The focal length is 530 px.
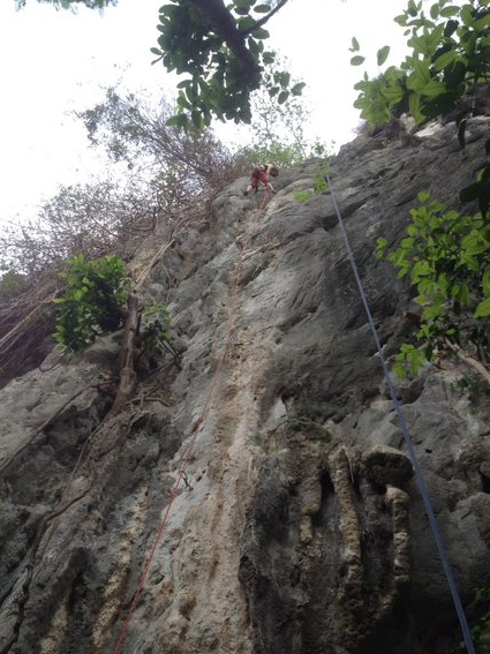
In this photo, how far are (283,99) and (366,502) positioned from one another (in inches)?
106

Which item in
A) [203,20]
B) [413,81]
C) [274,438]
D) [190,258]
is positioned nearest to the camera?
[413,81]

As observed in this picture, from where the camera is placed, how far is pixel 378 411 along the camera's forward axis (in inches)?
145

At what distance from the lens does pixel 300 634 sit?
8.54ft

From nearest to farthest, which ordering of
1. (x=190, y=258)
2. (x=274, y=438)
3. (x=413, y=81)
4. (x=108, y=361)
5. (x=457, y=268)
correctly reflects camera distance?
(x=413, y=81), (x=457, y=268), (x=274, y=438), (x=108, y=361), (x=190, y=258)

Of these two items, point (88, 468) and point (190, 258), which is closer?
point (88, 468)

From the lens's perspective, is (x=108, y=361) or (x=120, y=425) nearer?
(x=120, y=425)

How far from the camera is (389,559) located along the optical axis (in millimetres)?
2680

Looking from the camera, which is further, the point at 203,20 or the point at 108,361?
the point at 108,361

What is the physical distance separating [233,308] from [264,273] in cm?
61

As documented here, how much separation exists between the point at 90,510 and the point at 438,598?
267 cm

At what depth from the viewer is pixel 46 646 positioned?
3.39m

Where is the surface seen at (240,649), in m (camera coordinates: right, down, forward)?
(-0.02, 1.62, 2.66)

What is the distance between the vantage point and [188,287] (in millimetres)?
7489

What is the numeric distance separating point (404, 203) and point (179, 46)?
2938 millimetres

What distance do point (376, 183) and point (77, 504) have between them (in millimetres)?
4795

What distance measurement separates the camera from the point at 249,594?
9.18 ft

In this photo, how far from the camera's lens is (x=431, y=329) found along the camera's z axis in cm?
291

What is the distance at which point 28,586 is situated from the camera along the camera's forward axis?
142 inches

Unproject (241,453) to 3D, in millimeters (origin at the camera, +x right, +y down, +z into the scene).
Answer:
(-25, 924, 3876)

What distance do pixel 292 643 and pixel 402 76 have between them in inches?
112

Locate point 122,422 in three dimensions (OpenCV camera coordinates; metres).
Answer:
(-1.15, 0.90, 5.00)

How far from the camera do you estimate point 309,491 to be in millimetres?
3190
